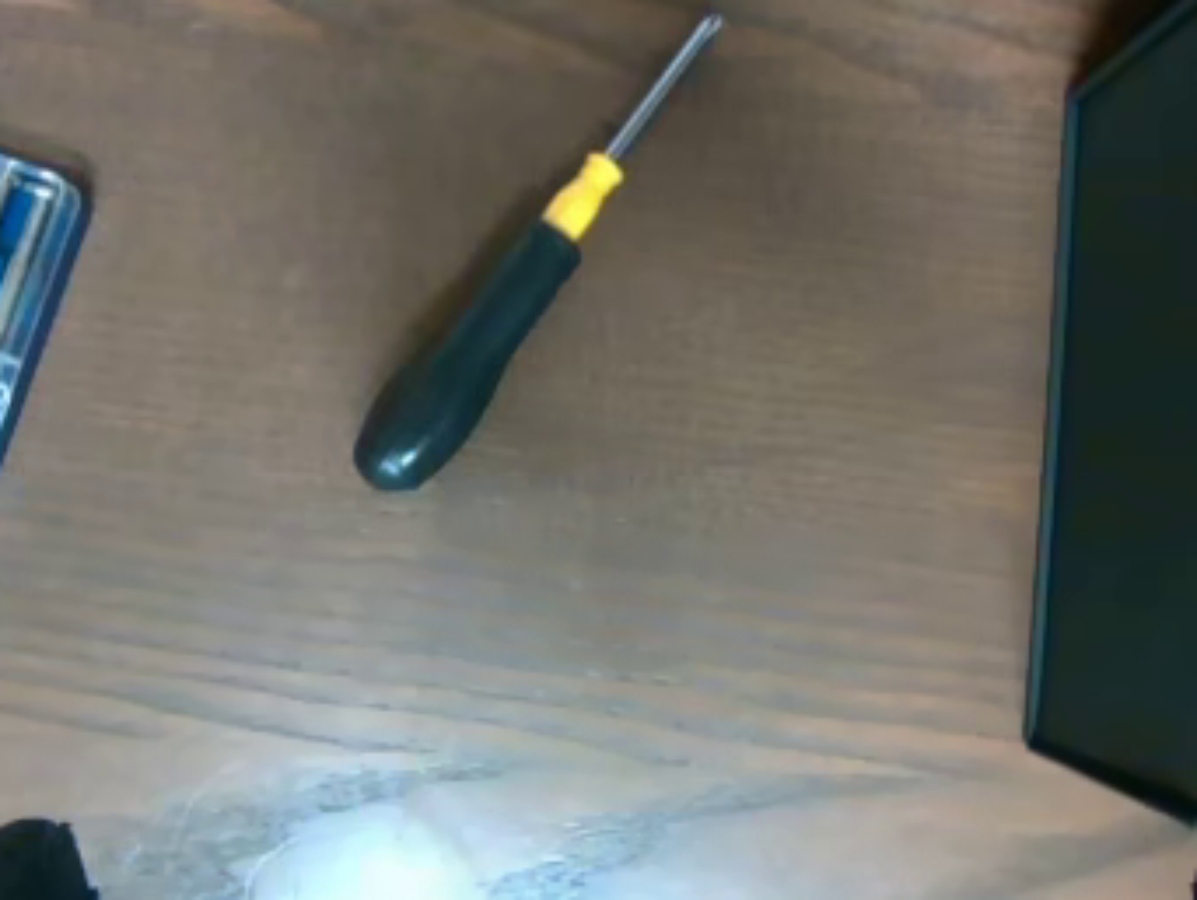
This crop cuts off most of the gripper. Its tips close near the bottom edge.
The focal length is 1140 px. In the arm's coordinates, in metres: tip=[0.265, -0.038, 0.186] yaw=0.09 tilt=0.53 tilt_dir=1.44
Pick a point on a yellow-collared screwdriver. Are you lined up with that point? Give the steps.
Yellow-collared screwdriver: at (425, 414)
Spot straight below the gripper: (543, 672)
Gap right in the picture ≈ -0.029 m
Gap up in the picture ≈ 0.063 m
Picture right, in the arm's axes = (cos(yaw), sin(yaw)) = (cos(0.09), sin(0.09)) = (0.996, 0.090)
Picture up, in the arm's axes = (-sin(yaw), cos(yaw)) = (-0.090, 0.996)
Move = gap right × picture right + gap up × picture up = -0.029 × (0.996, 0.090) + 0.063 × (-0.090, 0.996) = (-0.035, 0.060) m
Goal = tip + move = (0.265, -0.038) + (-0.035, 0.060) = (0.230, 0.022) m
Length of the move = √((-0.035)² + 0.060²) = 0.069 m
Lined up (within 0.02 m)? 0.069 ≥ 0.02, so no
